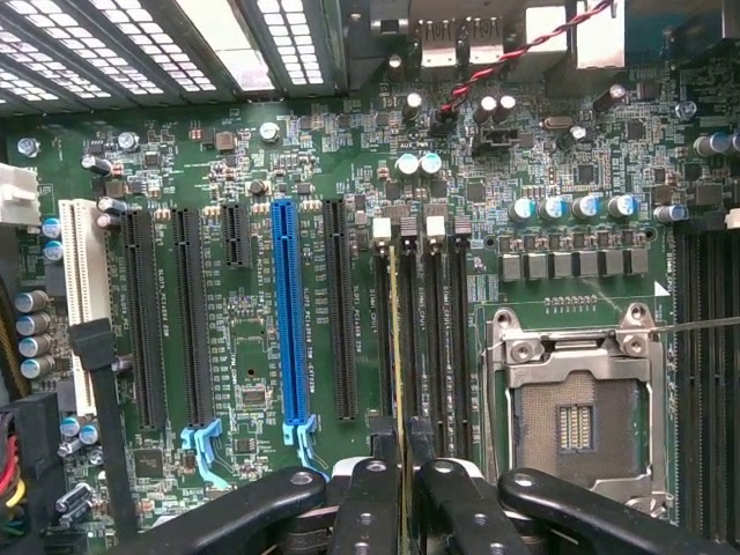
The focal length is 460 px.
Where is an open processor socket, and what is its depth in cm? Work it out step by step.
Pixel: (579, 422)
Edges: (490, 414), (662, 408)
Span in the image = √((662 − 490)² + (414 − 408)²) = 172 px
Physical span ≈ 7.3 cm
Depth = focal length × physical span ÷ span in the image = 460 × 7.3 ÷ 172 = 19.5 cm
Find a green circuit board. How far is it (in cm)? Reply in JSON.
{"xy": [249, 335], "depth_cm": 19.0}
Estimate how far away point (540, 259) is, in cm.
18.2
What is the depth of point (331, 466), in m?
0.19
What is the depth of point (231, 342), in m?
0.19
